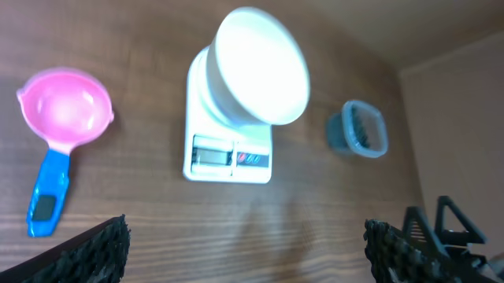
[INFO] the blue handle distance from viewpoint: 244 mm
[INFO] the pink scoop at (64, 97) distance from viewpoint: 274 mm
[INFO] lateral move to align with the pink scoop at (64, 97): 204 mm to the left
